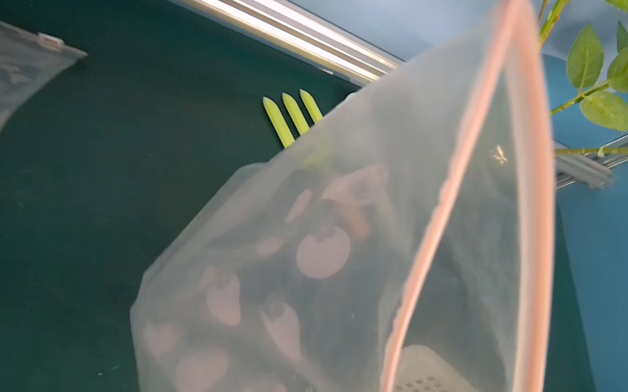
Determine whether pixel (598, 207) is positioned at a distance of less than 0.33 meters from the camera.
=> No.
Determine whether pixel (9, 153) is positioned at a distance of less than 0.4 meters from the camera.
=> Yes.
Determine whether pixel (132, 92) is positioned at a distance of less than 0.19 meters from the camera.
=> No.
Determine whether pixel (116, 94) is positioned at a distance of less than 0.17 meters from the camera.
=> No.
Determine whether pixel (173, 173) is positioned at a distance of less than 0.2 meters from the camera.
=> No.
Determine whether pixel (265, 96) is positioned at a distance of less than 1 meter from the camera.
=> Yes.
